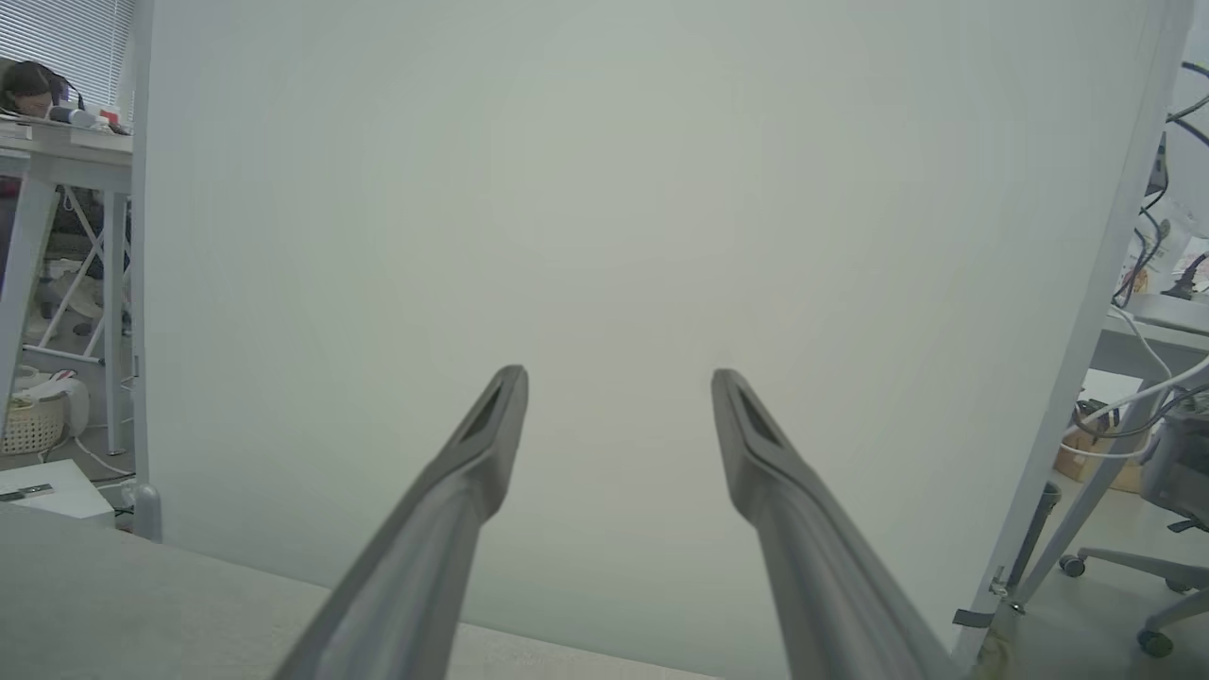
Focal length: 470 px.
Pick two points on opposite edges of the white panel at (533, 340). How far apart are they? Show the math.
Actual size ≈ 104.0 cm
Endpoints: (144, 340), (1095, 340)
Size in pixels = 1095 - 144 = 951 px
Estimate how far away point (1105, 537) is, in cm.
159.8
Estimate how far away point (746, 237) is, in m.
0.447
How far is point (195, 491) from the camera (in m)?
0.560
